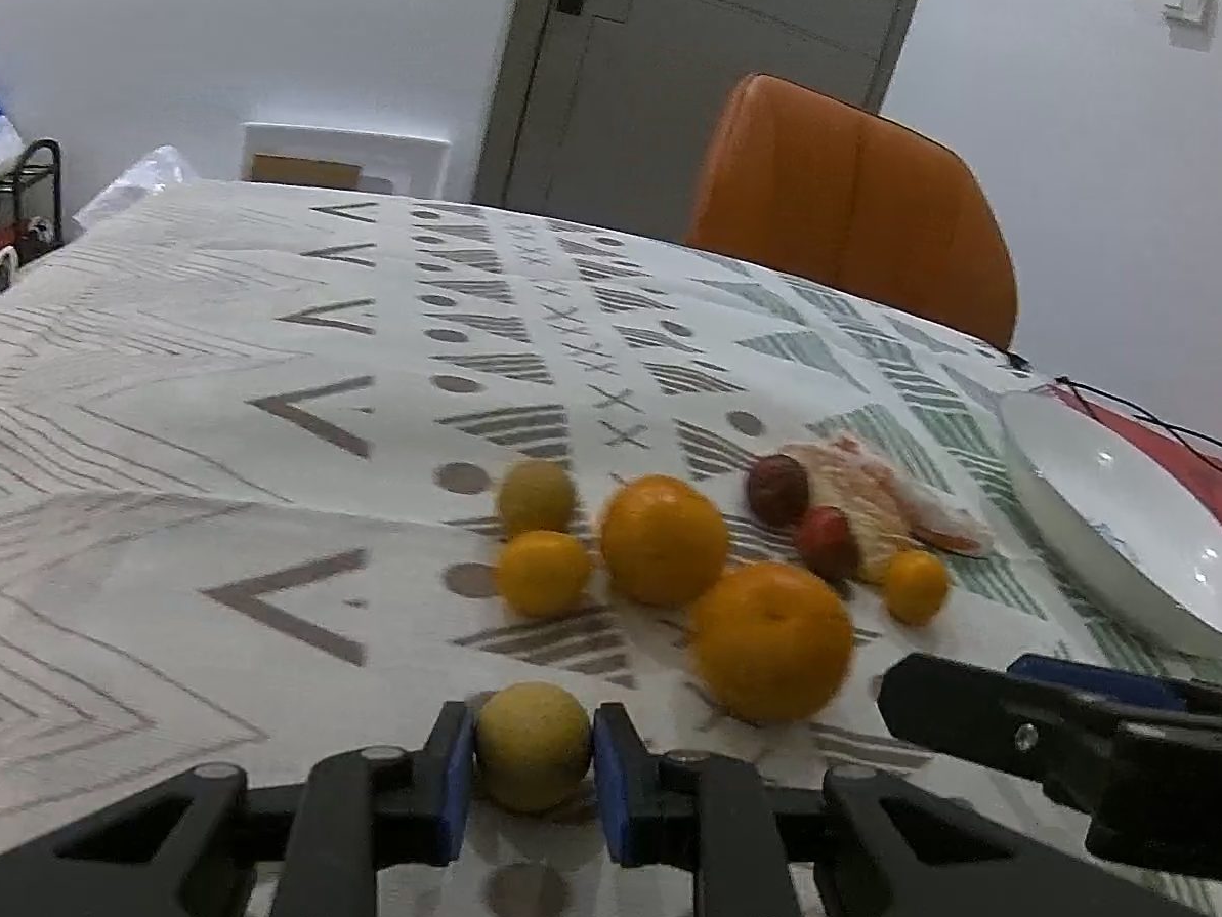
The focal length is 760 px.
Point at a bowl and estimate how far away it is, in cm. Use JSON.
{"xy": [1059, 461], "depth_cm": 37.6}
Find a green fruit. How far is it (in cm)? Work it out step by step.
Pixel: (534, 745)
Opposite edges: (533, 682), (533, 815)
Size in pixels = 815 − 682 = 133 px
True size ≈ 2.6 cm
Depth = focal length × true size ÷ size in pixels = 760 × 2.6 ÷ 133 = 14.9 cm
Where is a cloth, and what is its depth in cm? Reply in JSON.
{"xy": [86, 512], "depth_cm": 19.7}
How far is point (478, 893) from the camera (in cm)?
14.5
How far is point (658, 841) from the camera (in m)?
0.099
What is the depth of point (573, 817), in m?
0.164
